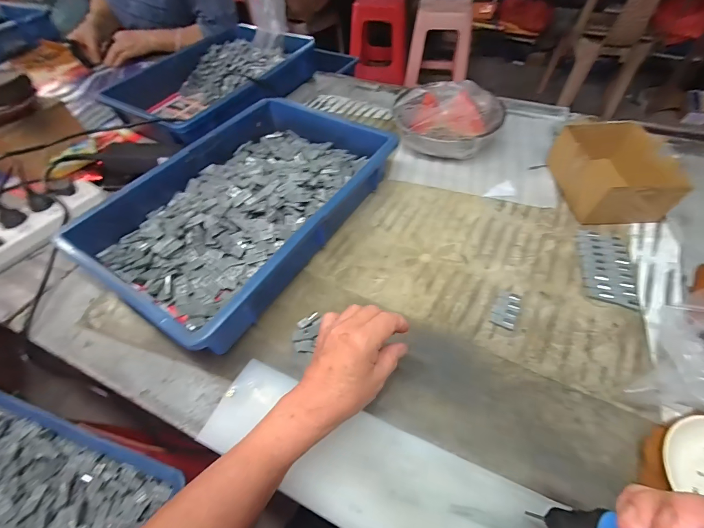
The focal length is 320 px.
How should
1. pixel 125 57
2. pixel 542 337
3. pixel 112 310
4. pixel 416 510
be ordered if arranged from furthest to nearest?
pixel 125 57, pixel 112 310, pixel 542 337, pixel 416 510

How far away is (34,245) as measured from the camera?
53.0cm

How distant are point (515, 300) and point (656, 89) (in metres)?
2.568

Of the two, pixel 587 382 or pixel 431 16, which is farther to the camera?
pixel 431 16

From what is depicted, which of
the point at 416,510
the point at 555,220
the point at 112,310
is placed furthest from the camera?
the point at 555,220

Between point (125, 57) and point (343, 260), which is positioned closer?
point (343, 260)

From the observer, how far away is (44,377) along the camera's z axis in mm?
1196

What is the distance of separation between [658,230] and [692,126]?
2224 mm

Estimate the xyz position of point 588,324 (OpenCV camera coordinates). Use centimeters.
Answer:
(29.4, 7.5, 39.6)

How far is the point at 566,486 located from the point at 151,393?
1.472ft

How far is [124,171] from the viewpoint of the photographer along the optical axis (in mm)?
644

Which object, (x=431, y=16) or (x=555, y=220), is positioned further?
(x=431, y=16)

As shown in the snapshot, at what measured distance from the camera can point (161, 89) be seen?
780mm

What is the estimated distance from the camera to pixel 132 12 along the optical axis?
3.318 ft

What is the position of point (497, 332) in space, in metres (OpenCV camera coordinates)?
(0.180, 0.086, 0.395)

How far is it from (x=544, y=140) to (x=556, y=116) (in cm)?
10.9

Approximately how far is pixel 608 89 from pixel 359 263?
2213 mm

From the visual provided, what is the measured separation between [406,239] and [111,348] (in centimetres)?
43.7

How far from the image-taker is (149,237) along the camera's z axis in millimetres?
457

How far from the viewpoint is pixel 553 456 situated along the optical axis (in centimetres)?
31.0

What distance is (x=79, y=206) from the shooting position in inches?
21.43

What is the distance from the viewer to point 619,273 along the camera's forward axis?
1.415ft

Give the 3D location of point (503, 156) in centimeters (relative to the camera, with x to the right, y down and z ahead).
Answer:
(28.9, -20.6, 60.6)
